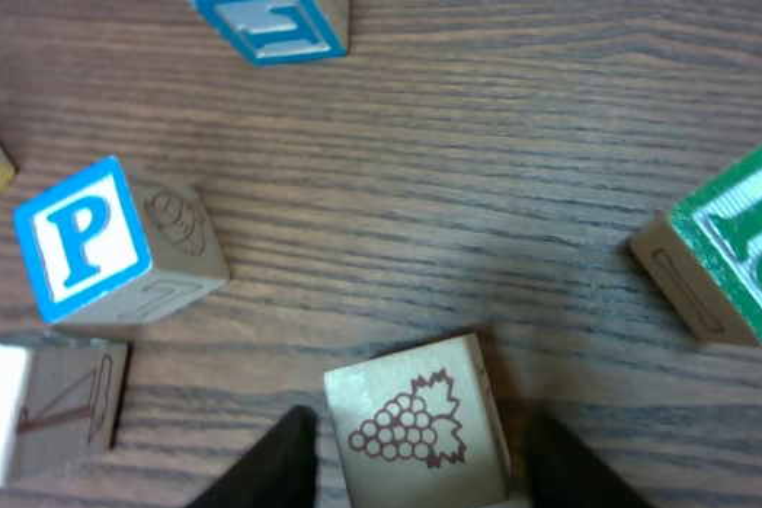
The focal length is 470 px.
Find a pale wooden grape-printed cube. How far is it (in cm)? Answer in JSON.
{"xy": [425, 456], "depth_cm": 8.5}
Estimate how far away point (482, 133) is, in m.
0.124
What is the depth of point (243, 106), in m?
0.138
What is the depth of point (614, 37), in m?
0.122
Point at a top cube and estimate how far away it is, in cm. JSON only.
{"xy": [282, 31], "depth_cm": 12.1}
